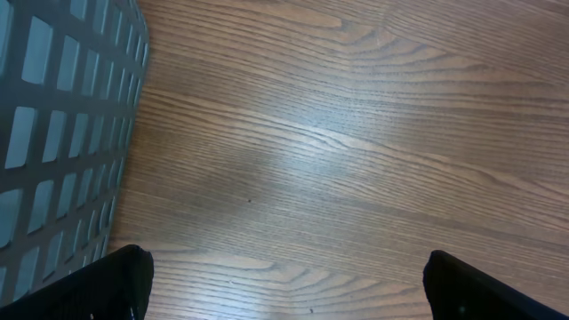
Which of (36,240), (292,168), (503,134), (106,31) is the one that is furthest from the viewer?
(503,134)

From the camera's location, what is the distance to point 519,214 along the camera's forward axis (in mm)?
365

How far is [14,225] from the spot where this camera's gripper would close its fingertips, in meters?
0.122

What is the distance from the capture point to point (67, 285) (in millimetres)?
65

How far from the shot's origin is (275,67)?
31.4 cm

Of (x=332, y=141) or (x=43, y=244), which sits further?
(x=332, y=141)

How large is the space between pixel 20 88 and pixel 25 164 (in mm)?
34

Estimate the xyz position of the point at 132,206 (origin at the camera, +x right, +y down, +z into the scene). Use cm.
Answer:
(-16.6, 4.9, 31.2)

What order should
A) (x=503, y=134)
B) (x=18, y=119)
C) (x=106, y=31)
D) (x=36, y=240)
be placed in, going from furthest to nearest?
1. (x=503, y=134)
2. (x=106, y=31)
3. (x=36, y=240)
4. (x=18, y=119)

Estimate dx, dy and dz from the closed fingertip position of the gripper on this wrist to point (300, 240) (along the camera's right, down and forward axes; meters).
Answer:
(0.017, 0.058, 0.240)

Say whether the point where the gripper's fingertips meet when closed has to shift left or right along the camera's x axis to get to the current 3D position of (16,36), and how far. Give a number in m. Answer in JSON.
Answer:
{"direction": "left", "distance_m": 0.097}

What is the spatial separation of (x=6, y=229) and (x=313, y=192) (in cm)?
25.8

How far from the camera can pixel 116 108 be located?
22.8 centimetres

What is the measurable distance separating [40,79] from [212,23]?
0.214 meters

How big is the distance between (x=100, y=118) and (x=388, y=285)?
35.0 cm

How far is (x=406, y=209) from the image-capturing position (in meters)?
0.347

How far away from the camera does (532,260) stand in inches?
14.69

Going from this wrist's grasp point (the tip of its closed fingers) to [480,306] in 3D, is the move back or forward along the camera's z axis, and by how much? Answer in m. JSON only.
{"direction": "back", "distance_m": 0.025}

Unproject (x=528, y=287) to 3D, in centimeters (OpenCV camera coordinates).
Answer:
(31.9, 16.6, 37.6)

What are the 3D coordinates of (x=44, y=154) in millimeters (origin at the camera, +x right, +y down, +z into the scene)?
(-117, -3, 138)

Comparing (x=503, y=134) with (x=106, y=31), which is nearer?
(x=106, y=31)

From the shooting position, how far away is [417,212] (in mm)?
349

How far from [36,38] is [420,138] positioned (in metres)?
0.345

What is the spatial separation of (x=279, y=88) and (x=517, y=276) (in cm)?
39.0

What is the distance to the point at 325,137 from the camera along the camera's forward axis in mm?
328

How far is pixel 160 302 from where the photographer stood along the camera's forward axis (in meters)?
0.324

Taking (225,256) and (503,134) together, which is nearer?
(225,256)
